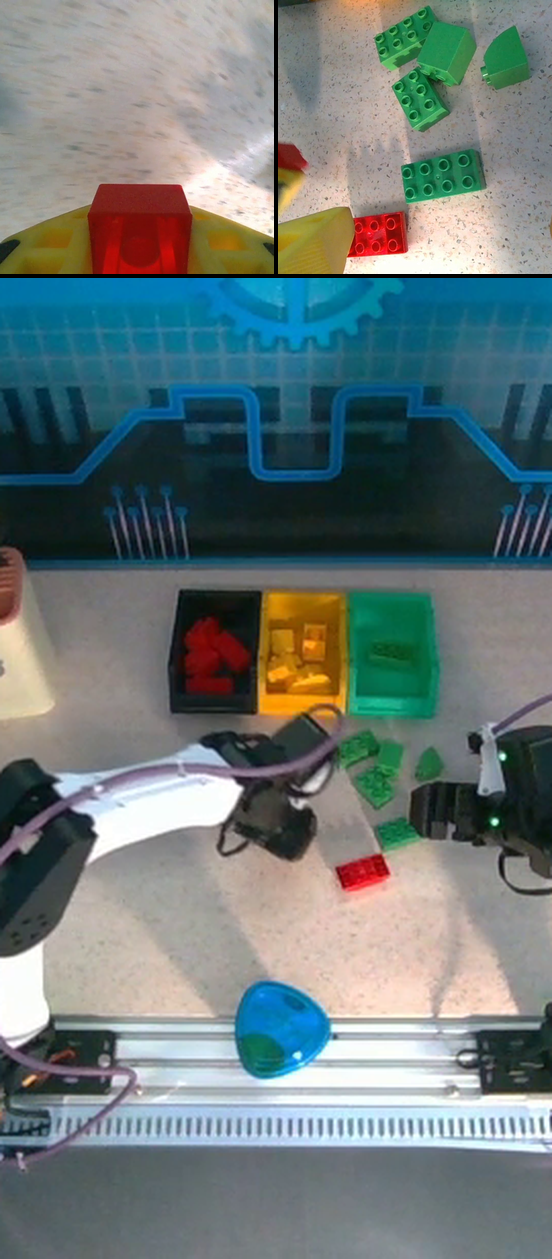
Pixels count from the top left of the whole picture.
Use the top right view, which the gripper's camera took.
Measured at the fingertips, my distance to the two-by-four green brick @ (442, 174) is 9.2 centimeters.
